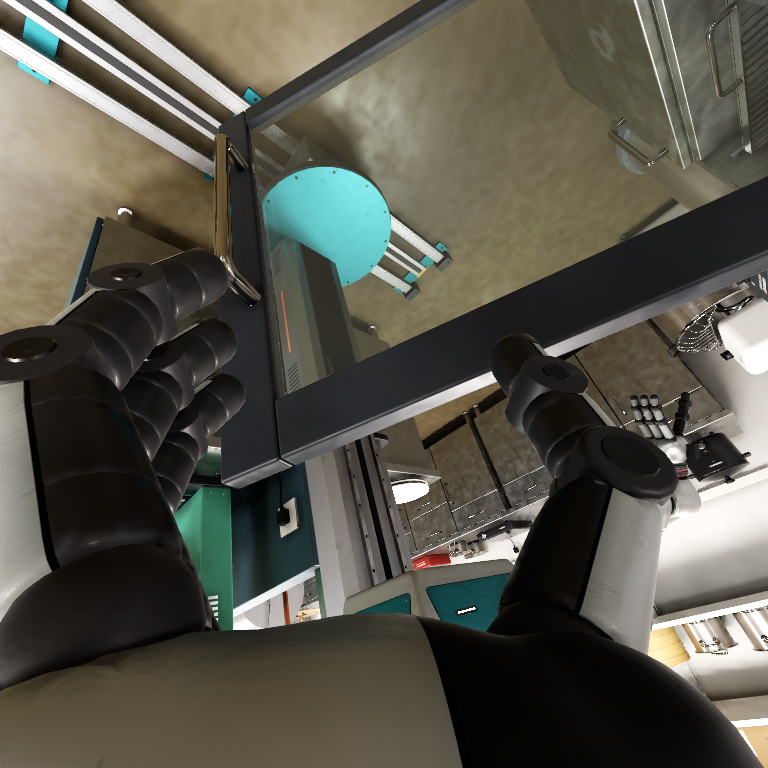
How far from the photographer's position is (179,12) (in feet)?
3.01

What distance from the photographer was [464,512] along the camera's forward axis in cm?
275.3

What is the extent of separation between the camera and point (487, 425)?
109.98 inches

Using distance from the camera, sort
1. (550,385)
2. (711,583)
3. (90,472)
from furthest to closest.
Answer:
1. (711,583)
2. (550,385)
3. (90,472)

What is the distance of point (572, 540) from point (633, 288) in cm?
20.9

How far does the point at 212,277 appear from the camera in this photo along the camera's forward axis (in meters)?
0.11

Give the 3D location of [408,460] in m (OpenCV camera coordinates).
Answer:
(0.095, 0.296, 1.473)

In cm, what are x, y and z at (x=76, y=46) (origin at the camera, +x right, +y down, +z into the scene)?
(-72.8, -79.9, 90.2)

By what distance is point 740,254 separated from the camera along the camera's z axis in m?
0.21

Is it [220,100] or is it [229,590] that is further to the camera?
[220,100]

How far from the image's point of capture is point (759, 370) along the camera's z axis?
1.59 m

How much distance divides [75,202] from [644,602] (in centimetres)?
162.3

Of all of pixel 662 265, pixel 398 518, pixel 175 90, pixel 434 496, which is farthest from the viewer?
pixel 434 496

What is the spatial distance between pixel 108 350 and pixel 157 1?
1.30 metres

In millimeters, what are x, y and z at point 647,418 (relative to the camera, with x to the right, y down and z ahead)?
(609, 80, 880)

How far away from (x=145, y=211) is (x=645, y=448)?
5.112ft

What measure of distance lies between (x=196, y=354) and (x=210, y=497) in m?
1.03

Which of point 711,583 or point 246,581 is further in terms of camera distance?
point 711,583

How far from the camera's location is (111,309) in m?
0.08

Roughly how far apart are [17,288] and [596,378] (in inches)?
110.52

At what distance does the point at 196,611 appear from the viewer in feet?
0.14

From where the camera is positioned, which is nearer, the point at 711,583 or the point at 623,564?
the point at 623,564

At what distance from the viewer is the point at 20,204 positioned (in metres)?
1.16
